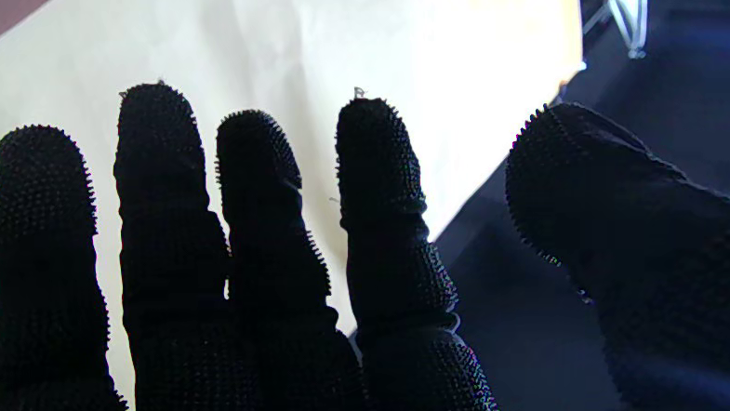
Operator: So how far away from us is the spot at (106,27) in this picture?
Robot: Around 69.5 cm.
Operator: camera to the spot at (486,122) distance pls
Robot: Around 123.2 cm.
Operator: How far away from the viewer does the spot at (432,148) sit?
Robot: Around 116.0 cm.
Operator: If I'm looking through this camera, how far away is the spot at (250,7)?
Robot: Around 81.0 cm.
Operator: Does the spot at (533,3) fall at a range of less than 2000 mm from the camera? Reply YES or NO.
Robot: YES.
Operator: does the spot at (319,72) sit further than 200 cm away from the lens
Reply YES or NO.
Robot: NO.
